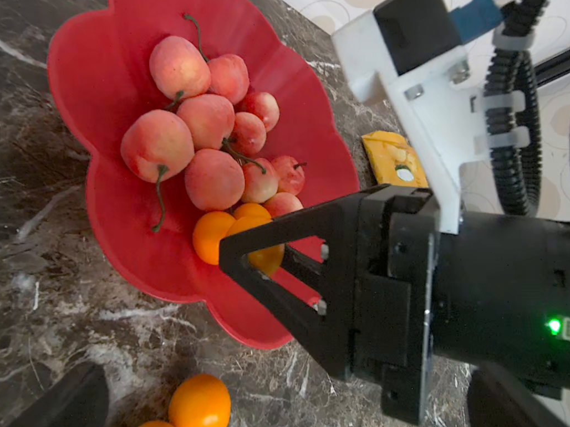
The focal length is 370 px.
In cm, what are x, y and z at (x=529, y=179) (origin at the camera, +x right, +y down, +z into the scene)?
(10.8, -1.5, 16.5)

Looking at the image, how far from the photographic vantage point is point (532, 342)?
12.8 cm

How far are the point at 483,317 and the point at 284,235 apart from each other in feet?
0.26

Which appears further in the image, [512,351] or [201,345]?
[201,345]

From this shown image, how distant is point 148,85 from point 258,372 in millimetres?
206

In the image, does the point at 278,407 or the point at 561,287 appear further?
the point at 278,407

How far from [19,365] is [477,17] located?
0.801ft

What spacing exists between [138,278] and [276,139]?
202 millimetres

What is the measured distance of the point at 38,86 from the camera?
0.705 feet

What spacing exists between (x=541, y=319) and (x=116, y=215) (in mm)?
187

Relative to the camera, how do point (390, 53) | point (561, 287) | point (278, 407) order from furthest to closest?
point (278, 407) → point (390, 53) → point (561, 287)

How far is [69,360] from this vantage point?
0.20m

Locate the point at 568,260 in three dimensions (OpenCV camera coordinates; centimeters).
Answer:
(9.4, 1.4, 12.6)

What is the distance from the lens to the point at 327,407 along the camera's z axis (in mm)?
315

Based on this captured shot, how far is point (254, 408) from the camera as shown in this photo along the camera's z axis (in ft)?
0.87

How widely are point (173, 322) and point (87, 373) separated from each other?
15.1 cm

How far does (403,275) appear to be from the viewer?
12.1cm

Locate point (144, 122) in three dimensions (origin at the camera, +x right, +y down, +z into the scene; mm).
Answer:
(-82, -51, 215)

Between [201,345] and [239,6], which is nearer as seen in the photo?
[201,345]

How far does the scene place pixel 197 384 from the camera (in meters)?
0.22

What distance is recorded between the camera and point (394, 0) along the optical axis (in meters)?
0.14

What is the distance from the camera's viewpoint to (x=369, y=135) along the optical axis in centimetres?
49.3

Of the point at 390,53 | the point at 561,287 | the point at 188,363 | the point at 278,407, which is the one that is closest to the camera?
the point at 561,287
